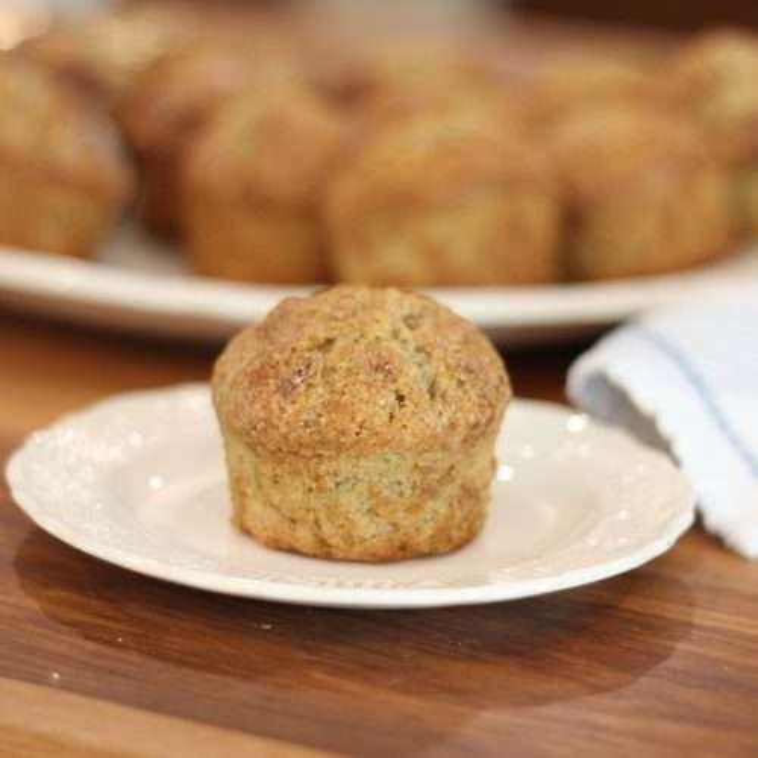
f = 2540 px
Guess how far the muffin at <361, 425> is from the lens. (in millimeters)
The muffin at <361, 425> sits about 607 millimeters away.
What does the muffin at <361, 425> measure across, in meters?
Best guess: 0.068 meters.
